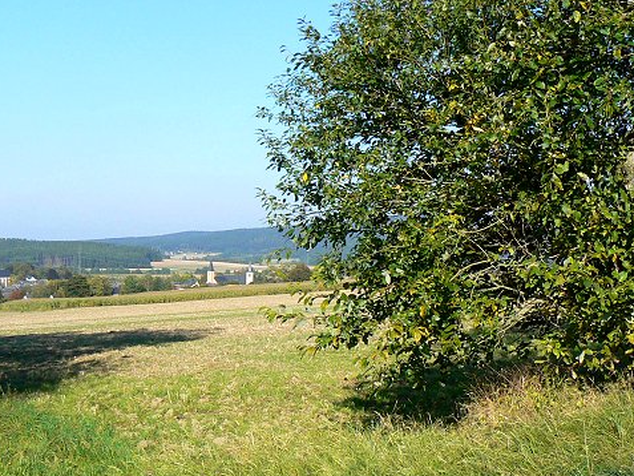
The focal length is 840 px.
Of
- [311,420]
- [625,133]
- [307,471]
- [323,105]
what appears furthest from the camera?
[311,420]

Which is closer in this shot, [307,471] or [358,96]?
[307,471]

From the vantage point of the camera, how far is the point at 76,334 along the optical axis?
1304 inches

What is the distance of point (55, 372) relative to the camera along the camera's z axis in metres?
20.2

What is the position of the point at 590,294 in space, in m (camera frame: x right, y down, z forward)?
(2.45, 0.51, 7.42)

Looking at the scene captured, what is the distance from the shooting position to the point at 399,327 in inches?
327

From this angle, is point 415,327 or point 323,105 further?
point 323,105

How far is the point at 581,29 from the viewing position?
26.2 feet

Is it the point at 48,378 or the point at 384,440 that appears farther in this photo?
the point at 48,378

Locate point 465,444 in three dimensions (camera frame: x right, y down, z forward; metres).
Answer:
(1.23, 1.70, 6.77)

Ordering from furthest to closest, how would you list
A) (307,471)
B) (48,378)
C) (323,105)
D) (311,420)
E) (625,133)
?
(48,378), (311,420), (323,105), (625,133), (307,471)

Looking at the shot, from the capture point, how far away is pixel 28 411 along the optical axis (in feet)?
45.4

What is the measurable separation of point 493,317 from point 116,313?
1714 inches

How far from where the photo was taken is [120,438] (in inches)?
478

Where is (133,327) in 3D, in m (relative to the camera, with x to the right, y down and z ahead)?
(-7.98, 3.92, 36.31)

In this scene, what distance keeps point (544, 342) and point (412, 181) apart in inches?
91.5

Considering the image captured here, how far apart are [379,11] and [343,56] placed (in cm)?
65

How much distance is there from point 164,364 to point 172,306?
33.2 m

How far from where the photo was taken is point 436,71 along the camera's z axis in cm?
918

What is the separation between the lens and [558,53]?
8300mm

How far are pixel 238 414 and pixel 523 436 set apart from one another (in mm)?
8355

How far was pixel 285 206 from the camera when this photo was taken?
9900mm

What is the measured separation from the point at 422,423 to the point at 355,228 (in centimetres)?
251
